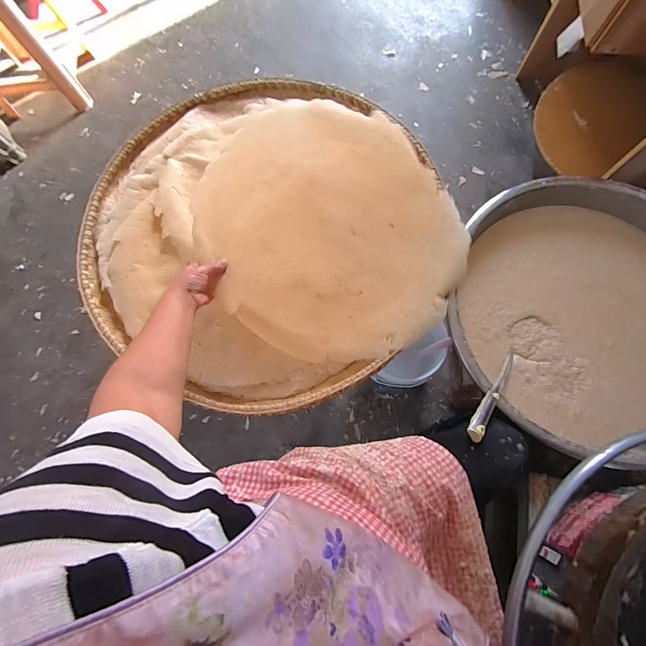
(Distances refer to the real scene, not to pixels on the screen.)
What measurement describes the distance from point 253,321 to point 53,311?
983mm

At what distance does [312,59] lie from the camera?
1.429m

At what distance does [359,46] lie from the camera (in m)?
1.455

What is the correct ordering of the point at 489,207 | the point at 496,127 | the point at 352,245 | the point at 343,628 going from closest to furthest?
the point at 343,628 → the point at 352,245 → the point at 489,207 → the point at 496,127

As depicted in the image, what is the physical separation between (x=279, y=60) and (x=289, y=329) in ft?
4.598

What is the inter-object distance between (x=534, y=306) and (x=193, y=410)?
38.63 inches

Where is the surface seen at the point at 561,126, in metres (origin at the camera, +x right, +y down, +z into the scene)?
(0.809, -0.666, 1.128)

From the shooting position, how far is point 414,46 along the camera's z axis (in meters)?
1.435

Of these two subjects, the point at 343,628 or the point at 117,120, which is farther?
the point at 117,120

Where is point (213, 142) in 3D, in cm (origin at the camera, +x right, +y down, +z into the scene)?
(-26.1, -43.2, 79.6)

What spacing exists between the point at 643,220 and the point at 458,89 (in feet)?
3.188

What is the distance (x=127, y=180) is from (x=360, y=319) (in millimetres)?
618

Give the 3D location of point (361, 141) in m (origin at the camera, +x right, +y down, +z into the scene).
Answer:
(0.080, -0.379, 0.696)

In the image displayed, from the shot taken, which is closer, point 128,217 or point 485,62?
point 128,217

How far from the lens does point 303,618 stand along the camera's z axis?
19.3cm

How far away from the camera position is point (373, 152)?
700 millimetres

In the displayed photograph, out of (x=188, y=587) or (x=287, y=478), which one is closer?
(x=188, y=587)

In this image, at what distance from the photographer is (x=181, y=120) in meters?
0.823

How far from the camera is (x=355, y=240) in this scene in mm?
675

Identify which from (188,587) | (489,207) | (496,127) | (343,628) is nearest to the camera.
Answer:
(188,587)

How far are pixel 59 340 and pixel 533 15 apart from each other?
2.382 meters

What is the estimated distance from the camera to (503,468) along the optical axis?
1.746ft

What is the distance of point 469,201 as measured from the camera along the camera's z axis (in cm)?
125.3
